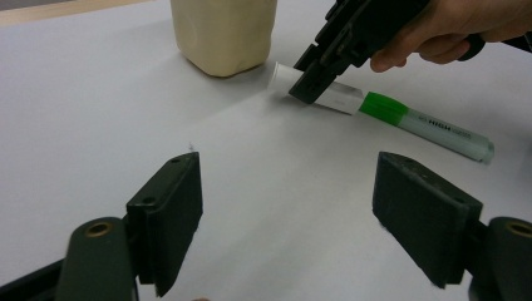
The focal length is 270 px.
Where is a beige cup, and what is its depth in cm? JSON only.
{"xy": [222, 28], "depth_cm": 23.7}
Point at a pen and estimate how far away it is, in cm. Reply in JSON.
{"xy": [343, 97], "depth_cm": 25.6}
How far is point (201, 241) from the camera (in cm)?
16.9
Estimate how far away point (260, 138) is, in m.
0.23
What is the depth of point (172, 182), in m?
0.08
